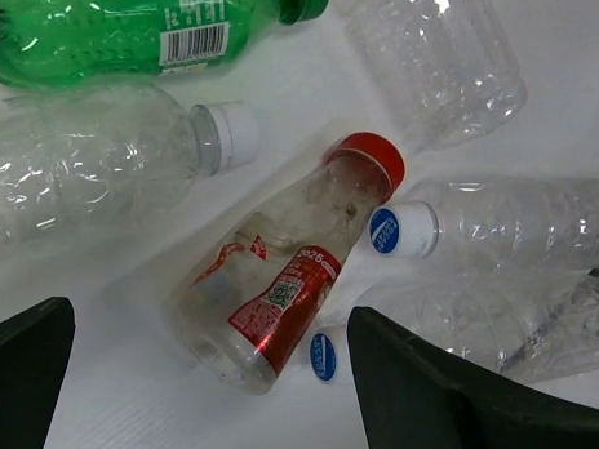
Which side of the frame, left or right, is free of the green bottle at (75,13)?
Right.
If the white-capped bottle at (559,223) and the green bottle at (75,13) swapped places, would the white-capped bottle at (559,223) look bigger to the camera afterward?
Yes.
From the camera's view, which side of the white-capped bottle at (559,223) faces away from the green bottle at (75,13), left or right, so a sideways reach there won't hit the green bottle at (75,13)?
Right.
If the image were rotated 180 degrees, which side of the red-capped bottle at (249,305) would the white-capped bottle at (559,223) be on, right or left?
Left.
